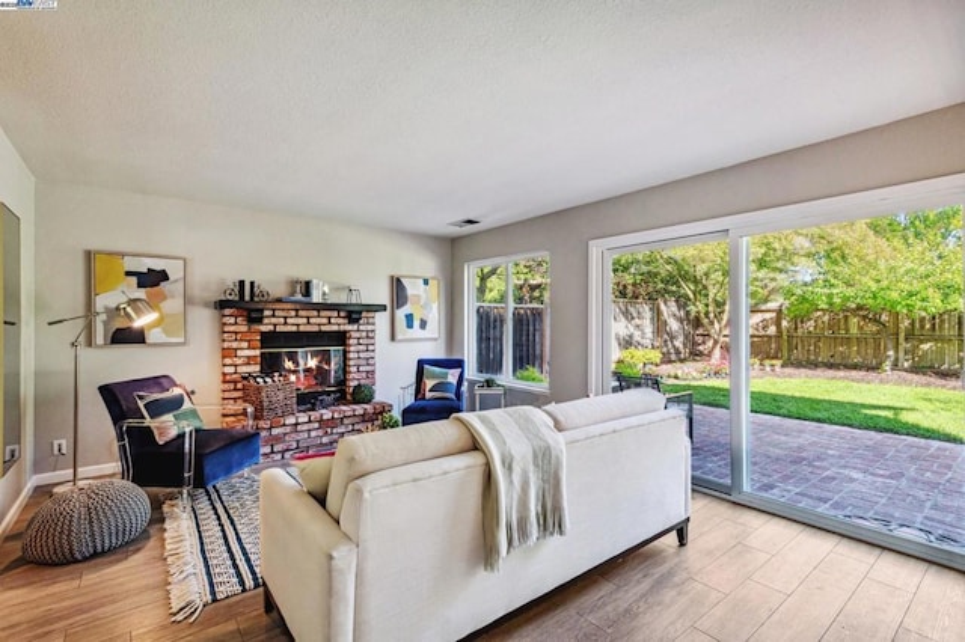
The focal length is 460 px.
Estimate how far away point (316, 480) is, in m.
1.843
